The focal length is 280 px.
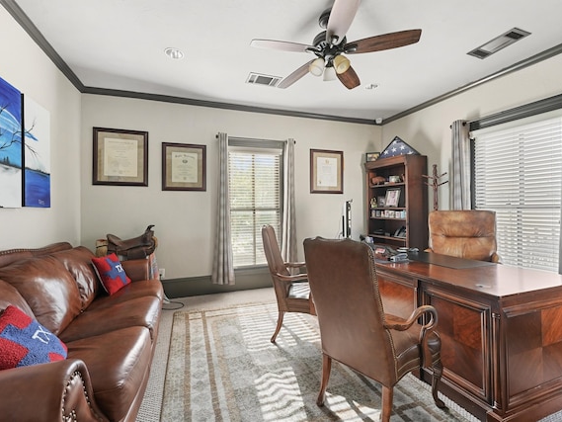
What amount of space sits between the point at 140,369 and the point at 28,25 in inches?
110

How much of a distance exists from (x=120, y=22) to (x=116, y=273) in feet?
7.22

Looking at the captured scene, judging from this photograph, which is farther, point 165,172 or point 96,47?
point 165,172

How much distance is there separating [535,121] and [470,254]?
161cm

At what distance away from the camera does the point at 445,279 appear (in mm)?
1809

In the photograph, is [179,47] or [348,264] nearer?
[348,264]

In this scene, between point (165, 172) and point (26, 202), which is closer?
point (26, 202)

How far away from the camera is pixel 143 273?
112 inches

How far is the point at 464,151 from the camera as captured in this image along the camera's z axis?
11.9ft

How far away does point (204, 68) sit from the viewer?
10.1ft

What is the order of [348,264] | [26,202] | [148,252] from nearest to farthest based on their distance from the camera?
[348,264] < [26,202] < [148,252]

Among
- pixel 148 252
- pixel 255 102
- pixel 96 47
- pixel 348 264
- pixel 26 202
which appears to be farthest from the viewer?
pixel 255 102

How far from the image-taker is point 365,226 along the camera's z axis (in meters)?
5.05

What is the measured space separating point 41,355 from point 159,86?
129 inches

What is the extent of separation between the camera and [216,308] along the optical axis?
341 centimetres

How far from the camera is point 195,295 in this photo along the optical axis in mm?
3914

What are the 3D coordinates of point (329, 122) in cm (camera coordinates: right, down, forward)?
(82, -152, 477)

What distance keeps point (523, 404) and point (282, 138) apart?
3.85m

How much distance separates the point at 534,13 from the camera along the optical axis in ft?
7.54

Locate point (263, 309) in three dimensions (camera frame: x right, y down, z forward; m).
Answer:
(-0.23, 1.23, 3.42)

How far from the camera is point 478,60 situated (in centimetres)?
304

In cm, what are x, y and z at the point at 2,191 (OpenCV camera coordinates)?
(-194, -14, 182)

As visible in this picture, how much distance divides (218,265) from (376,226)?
9.37ft
